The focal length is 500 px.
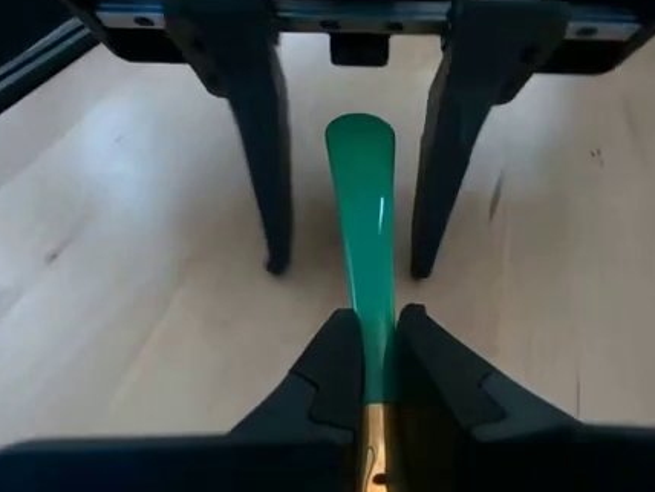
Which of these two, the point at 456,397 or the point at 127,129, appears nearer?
the point at 456,397

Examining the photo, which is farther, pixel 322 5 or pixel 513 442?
pixel 322 5

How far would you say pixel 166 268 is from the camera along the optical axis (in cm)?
16.2

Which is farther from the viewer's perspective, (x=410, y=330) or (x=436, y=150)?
(x=436, y=150)

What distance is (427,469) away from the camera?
0.07 metres

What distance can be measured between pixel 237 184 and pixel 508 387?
5.63 inches

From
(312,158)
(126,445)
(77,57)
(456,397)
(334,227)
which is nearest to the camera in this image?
(126,445)

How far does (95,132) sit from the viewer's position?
0.738ft

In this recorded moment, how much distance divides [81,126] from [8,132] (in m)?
0.04

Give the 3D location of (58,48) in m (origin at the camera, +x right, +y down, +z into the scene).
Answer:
(-0.151, -0.111, 0.280)

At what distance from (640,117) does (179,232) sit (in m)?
0.19

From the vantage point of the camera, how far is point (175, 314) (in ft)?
0.49

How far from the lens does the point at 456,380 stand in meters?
0.07

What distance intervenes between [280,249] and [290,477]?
11.6 centimetres

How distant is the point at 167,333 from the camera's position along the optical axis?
14.4 centimetres

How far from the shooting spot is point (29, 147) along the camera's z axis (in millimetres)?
220

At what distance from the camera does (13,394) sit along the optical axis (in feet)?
0.43

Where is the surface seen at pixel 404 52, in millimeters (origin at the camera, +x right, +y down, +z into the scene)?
(41, -102, 264)

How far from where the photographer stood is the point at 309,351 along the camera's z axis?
8.2cm

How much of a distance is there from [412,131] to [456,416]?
0.17m

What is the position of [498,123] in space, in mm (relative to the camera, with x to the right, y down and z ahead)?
(73, -52, 212)

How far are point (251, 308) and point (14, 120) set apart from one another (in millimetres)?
174

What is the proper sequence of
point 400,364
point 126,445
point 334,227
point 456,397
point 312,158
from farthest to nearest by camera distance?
point 312,158, point 334,227, point 400,364, point 456,397, point 126,445
